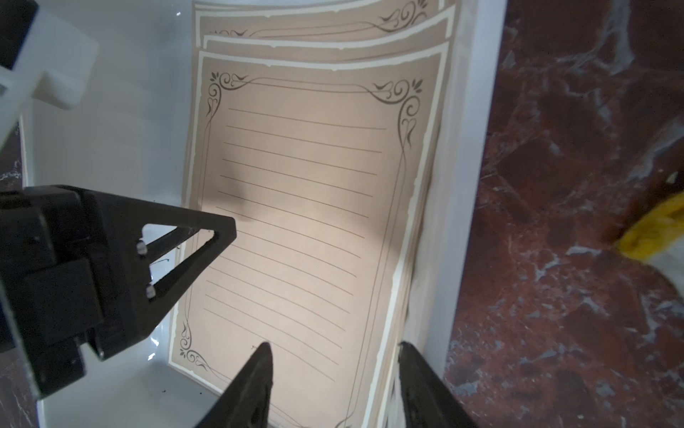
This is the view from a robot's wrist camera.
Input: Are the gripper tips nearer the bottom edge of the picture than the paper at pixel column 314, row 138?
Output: Yes.
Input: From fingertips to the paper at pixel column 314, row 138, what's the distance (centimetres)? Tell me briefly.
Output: Roughly 11.9 centimeters.
